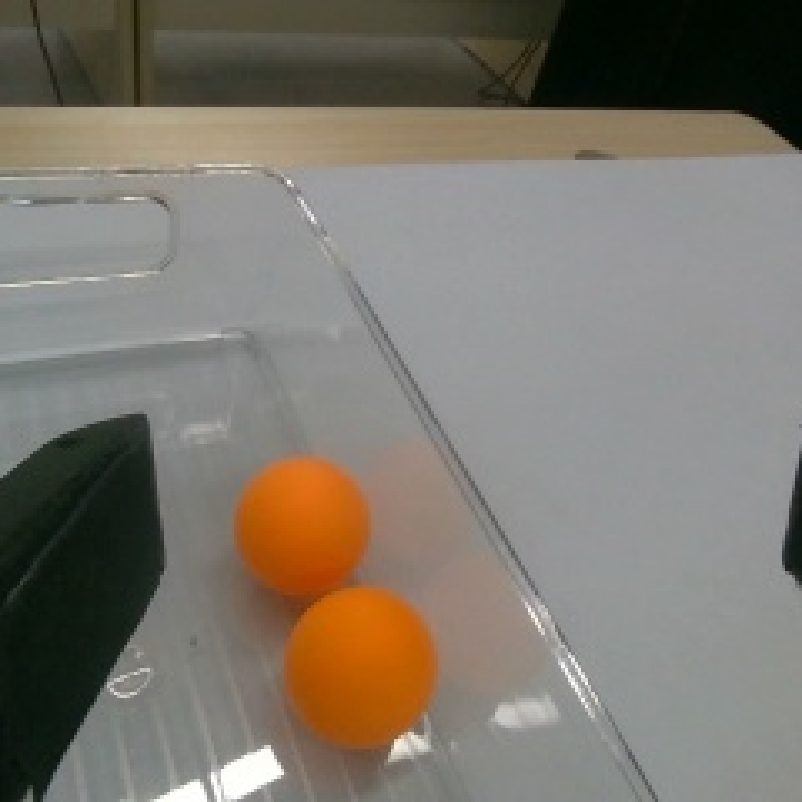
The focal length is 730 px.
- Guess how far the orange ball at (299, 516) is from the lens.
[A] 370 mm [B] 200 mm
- B
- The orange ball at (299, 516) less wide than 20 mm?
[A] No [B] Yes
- A
